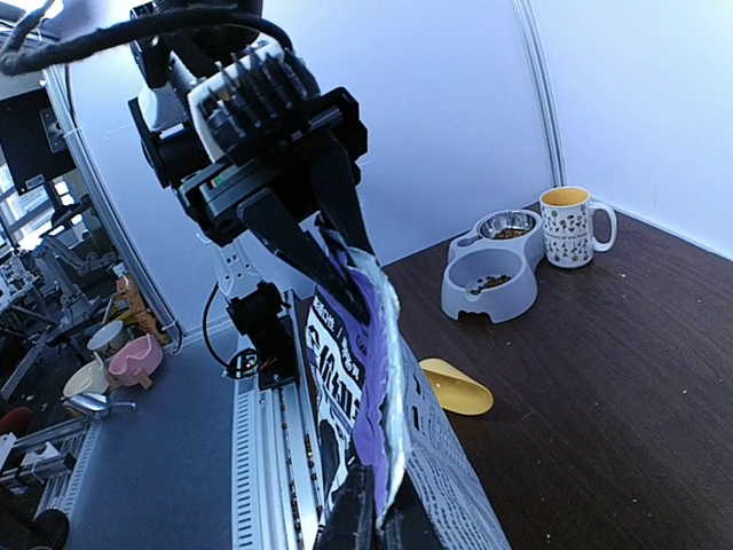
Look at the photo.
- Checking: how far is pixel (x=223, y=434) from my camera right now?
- The camera is 520 mm from pixel (x=223, y=434).
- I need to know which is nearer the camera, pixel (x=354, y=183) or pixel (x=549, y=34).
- Pretty sure it's pixel (x=354, y=183).
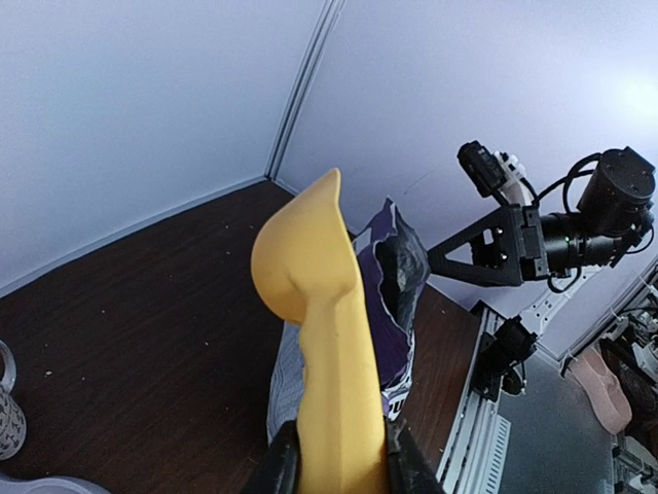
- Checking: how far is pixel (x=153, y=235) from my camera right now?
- The camera is 628 mm from pixel (x=153, y=235).
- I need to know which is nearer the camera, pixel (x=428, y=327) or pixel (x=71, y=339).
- Pretty sure it's pixel (x=71, y=339).
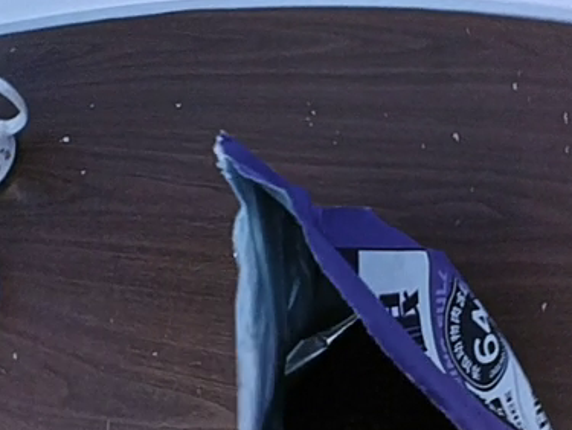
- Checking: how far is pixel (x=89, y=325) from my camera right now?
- The camera is 455 mm from pixel (x=89, y=325).
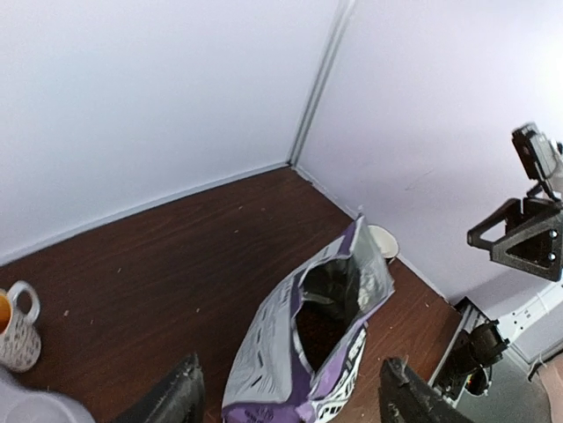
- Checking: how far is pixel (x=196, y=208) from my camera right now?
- The camera is 700 mm from pixel (x=196, y=208).
